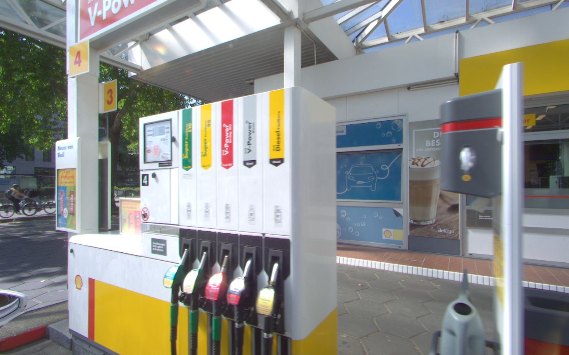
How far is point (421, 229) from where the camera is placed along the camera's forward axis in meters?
5.97

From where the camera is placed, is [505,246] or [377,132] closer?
[505,246]

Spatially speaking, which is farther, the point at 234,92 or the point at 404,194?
the point at 404,194

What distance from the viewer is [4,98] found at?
1178 centimetres

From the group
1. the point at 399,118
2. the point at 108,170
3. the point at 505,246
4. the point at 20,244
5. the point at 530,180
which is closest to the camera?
the point at 530,180

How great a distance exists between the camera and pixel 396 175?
20.8 feet

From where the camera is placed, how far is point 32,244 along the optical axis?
7919 mm

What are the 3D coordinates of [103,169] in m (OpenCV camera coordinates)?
(-1.89, -0.13, 3.02)

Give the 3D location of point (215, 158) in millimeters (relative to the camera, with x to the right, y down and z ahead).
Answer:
(-358, -122, 1497)

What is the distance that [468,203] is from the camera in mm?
5610

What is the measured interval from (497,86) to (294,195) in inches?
40.8

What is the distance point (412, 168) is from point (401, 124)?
3.10 feet

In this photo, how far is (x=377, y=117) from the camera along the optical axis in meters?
6.44

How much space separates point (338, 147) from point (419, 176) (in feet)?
16.4

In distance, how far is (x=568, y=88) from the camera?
4620 mm

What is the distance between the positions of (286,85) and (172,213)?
58.0 feet

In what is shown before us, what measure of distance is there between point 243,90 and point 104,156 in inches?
98.4

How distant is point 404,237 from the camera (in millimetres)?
6187

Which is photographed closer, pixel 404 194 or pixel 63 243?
pixel 404 194

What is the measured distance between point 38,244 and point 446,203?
10.2 m

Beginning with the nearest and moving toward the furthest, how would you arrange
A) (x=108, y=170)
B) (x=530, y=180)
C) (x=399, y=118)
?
1. (x=530, y=180)
2. (x=108, y=170)
3. (x=399, y=118)

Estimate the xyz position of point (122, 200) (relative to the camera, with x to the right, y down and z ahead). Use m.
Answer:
(-1.46, 0.15, 2.61)

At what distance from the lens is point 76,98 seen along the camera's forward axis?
2878 mm
